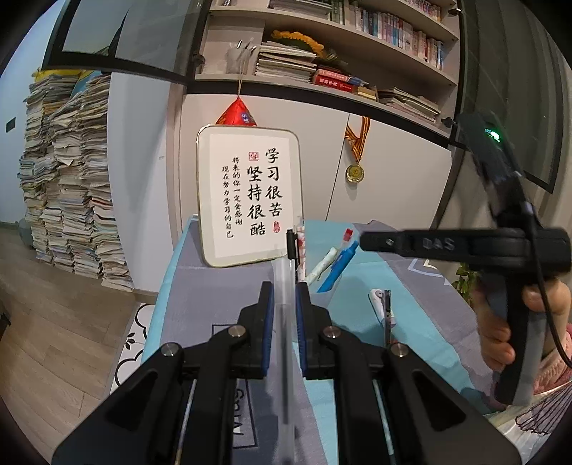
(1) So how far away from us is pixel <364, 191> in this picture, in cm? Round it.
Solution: 74
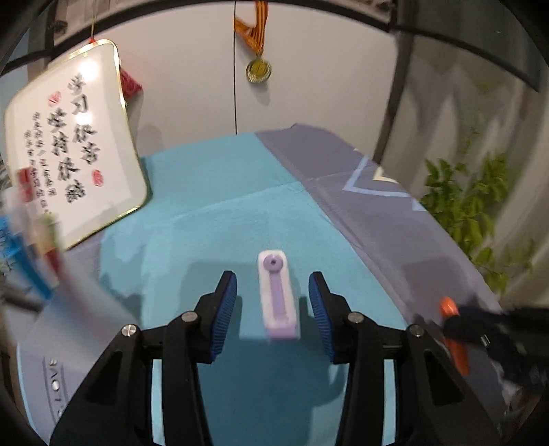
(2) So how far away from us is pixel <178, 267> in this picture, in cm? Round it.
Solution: 17
